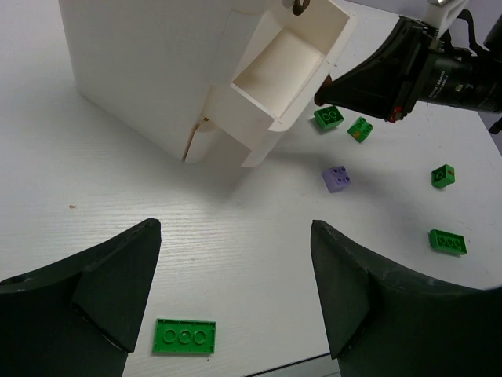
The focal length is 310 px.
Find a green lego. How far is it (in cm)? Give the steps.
Position in the image: (176, 337)
Opposite edges: (154, 335), (214, 337)
Apparent span = √((214 - 154)² + (337 - 335)²) = 60 px
Real span ≈ 6.4 cm
Distance = focal length × real span / apparent span = 310 × 6.4 / 60 = 33.1 cm
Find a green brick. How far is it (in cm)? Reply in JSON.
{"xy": [443, 241], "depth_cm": 50.3}
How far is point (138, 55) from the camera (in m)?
0.292
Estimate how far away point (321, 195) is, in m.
0.468
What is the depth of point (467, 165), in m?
0.627
